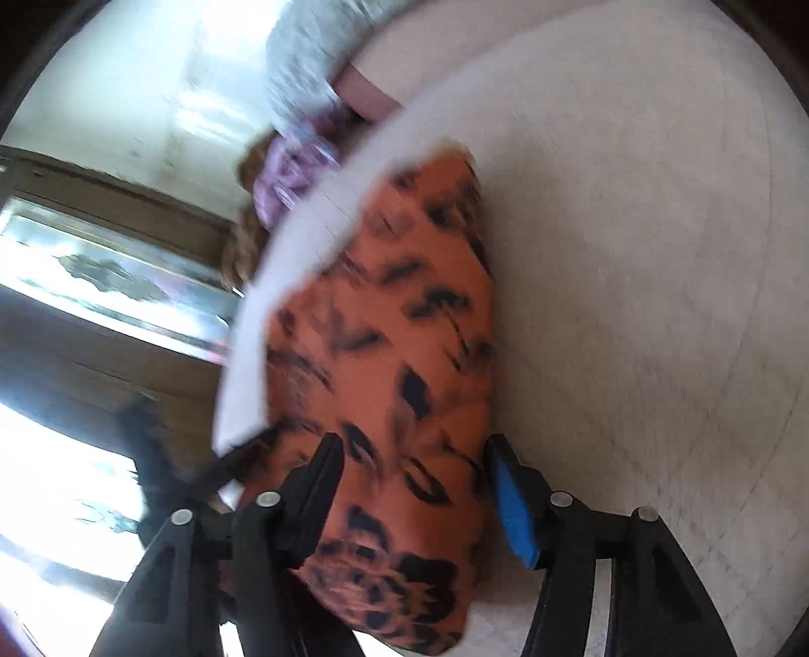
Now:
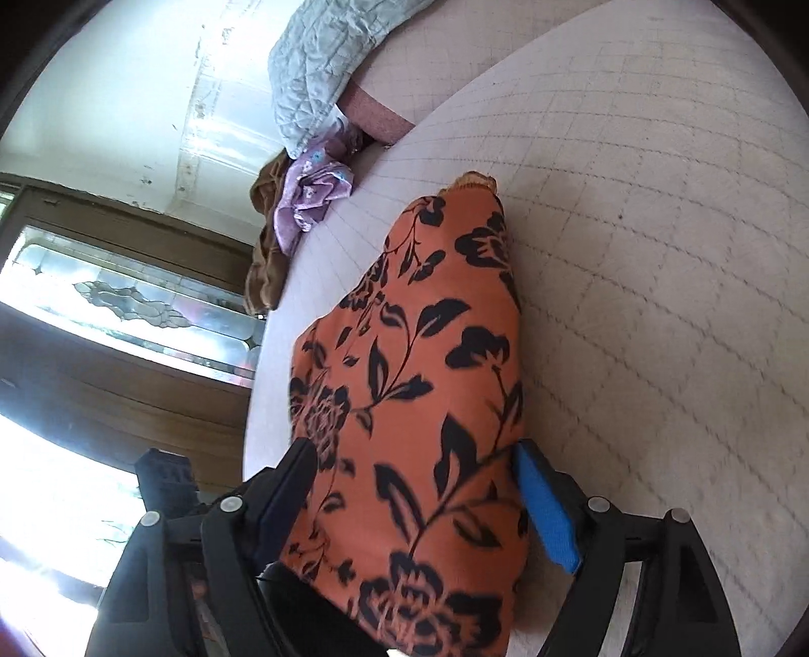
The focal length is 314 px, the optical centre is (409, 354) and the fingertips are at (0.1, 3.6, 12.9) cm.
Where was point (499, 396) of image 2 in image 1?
[456, 346]
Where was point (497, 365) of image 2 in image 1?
[453, 314]
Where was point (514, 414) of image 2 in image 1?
[478, 371]
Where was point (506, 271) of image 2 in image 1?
[474, 235]
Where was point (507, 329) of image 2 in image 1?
[471, 287]
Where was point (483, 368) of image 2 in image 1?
[440, 318]
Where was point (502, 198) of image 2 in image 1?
[479, 170]
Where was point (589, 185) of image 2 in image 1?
[570, 161]
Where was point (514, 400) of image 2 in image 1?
[480, 358]
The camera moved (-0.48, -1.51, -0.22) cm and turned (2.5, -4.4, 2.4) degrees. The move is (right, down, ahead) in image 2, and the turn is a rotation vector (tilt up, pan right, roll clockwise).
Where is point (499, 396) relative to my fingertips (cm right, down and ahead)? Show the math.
In image 1: (456, 346)
Lens distortion: small
Without the rotation = (456, 346) rotated by (-2.5, 4.4, -2.4) degrees = (481, 357)
Disparity in y = 357 - 396 = -39 px
Pixels from centre = 357 - 354 = 3 px
Depth = (focal length × move down - pixels from centre × move ahead) / disparity = (314 × (-1.51) - 3 × (-0.22)) / (-39) = (-474.14 - (-0.66)) / (-39) = -473.48 / (-39) = 12.1 cm
Right of the camera ≈ 3.6 cm
Down from the camera ≈ 1.7 cm
Offset = (right, down, depth) - fingertips = (3.6, 1.7, 12.1) - (0.1, 3.6, 12.9) = (3.5, -1.9, -0.8) cm
Between the fingers? no
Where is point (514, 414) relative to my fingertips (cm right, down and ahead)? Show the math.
In image 1: (478, 371)
Lens distortion: too large to triangulate
Depth ≈ 12.5 cm
Right of the camera ≈ 4.4 cm
Down from the camera ≈ 2.5 cm
Offset = (right, down, depth) - fingertips = (4.4, 2.5, 12.5) - (0.1, 3.6, 12.9) = (4.3, -1.1, -0.4) cm
Between the fingers? maybe
